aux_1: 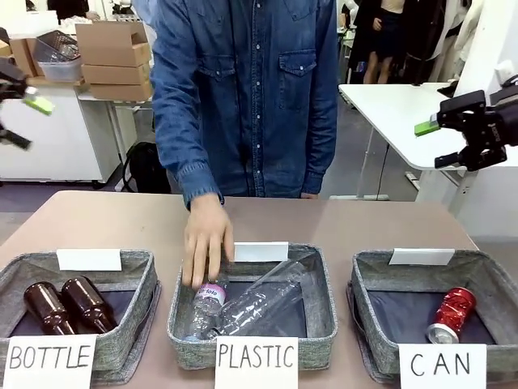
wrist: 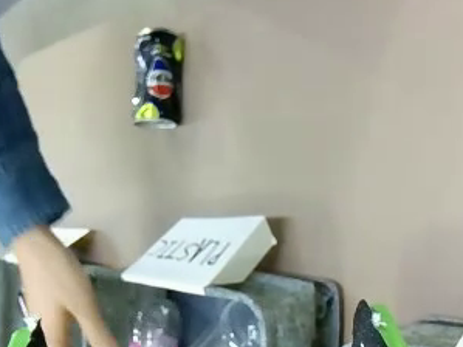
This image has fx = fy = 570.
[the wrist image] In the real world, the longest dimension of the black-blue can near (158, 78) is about 11 cm.
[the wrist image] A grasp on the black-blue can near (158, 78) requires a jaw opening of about 5 cm.
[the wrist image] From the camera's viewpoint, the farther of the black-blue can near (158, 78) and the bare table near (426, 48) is the black-blue can.
